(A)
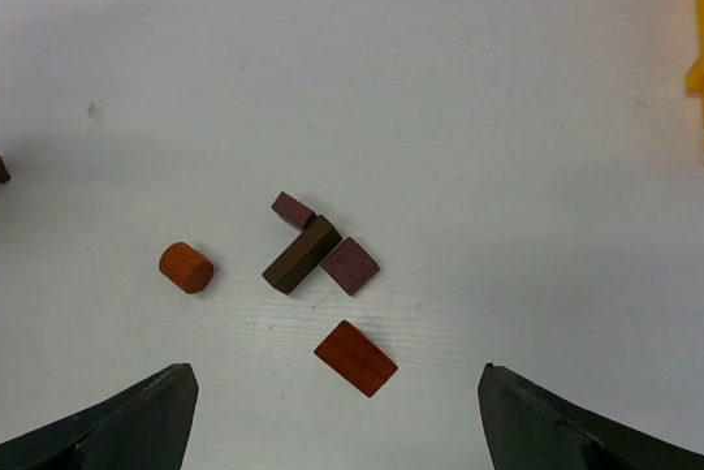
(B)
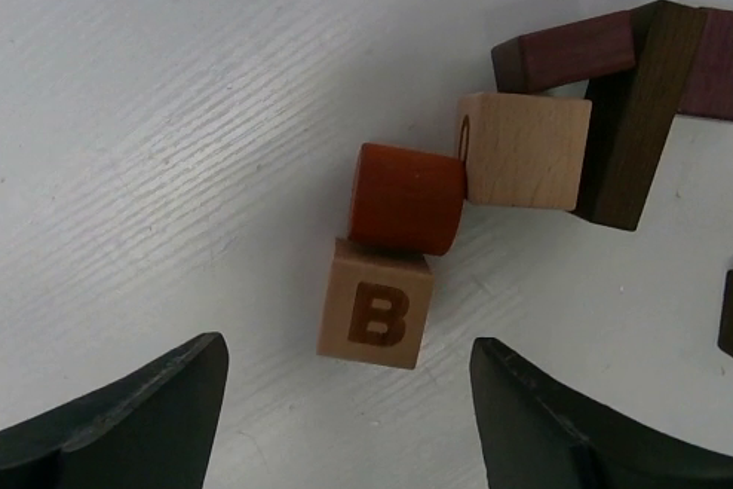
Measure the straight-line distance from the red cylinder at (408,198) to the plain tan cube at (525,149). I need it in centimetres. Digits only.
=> 3.4
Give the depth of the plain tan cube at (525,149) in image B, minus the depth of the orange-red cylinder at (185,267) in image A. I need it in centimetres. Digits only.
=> -21.6
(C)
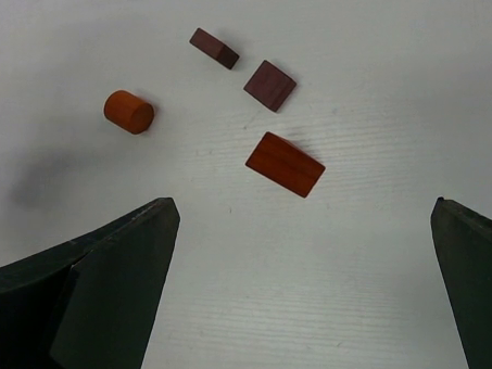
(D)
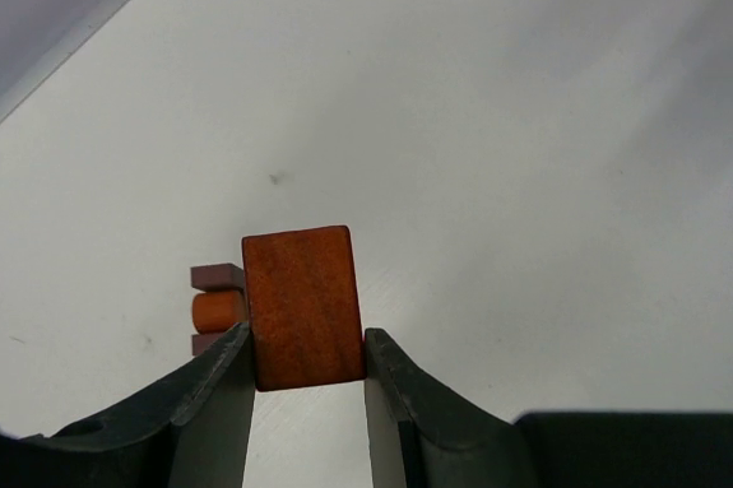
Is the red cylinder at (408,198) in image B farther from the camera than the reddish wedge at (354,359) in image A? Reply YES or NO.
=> NO
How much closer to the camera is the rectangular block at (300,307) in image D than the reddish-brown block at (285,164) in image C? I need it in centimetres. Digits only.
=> 17.6
